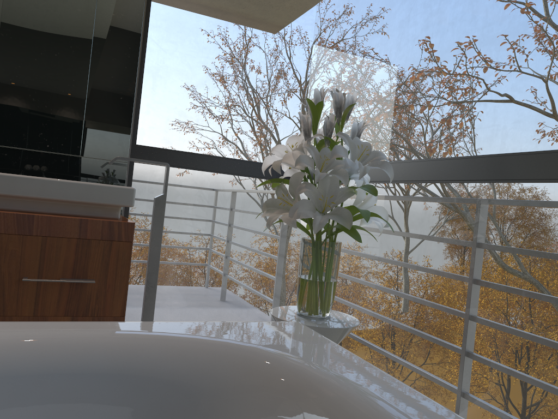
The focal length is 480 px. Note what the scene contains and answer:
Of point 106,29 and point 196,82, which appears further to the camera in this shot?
point 196,82

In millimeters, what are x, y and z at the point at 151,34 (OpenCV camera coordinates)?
(-1310, -1740, 4952)

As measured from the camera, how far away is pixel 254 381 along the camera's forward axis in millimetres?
1048

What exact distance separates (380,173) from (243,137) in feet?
11.0

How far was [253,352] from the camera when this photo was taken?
43.9 inches

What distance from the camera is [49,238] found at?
6.29 feet

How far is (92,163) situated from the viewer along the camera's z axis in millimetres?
2406

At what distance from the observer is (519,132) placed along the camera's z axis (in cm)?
328

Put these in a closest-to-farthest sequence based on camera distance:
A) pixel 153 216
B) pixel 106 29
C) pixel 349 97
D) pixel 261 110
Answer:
pixel 349 97 → pixel 153 216 → pixel 106 29 → pixel 261 110

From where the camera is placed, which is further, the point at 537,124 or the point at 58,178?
the point at 537,124

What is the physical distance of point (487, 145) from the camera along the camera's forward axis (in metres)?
3.40

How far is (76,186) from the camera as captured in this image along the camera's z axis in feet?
6.58

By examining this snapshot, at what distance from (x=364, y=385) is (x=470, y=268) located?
14.9 ft

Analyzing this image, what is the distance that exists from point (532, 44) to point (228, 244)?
236 inches

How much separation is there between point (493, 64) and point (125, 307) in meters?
3.01

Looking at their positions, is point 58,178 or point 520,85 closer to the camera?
point 58,178

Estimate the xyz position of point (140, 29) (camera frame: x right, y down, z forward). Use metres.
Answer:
(-0.71, -0.89, 2.47)

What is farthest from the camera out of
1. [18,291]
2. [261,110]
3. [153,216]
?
[261,110]

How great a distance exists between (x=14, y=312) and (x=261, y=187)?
3.63m

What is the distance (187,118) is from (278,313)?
12.3 feet

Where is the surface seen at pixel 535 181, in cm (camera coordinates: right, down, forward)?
(76, -7, 143)

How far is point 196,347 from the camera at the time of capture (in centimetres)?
113

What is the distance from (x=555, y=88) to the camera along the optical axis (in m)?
3.13
